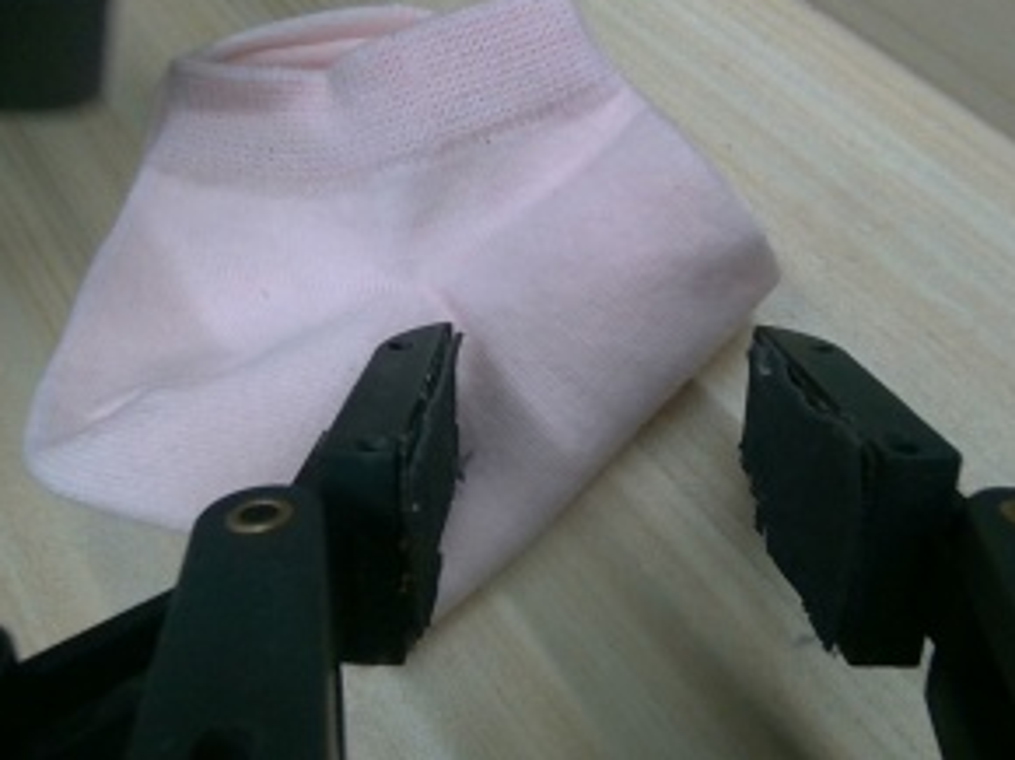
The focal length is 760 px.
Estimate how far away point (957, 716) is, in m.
0.065
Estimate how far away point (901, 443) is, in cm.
6.8
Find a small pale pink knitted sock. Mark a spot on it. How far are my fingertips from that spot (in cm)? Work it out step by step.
Where the fingertips would meet: pixel (597, 383), depth ≈ 11.2 cm
Small pale pink knitted sock: pixel (411, 169), depth ≈ 10.8 cm
Forward = object depth - fingertip depth = 10.8 - 11.2 = -0.4 cm
Right of the fingertips ≈ -2.7 cm
Down from the fingertips ≈ -3.1 cm
Straight-line distance = √(forward² + right² + down²) = √((-0.4)² + (-2.7)² + (-3.1)²) = 4.1 cm
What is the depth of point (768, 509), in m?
0.088
